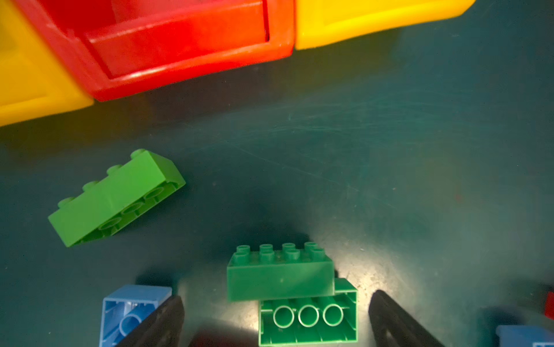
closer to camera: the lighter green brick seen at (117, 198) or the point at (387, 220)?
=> The lighter green brick seen at (117, 198).
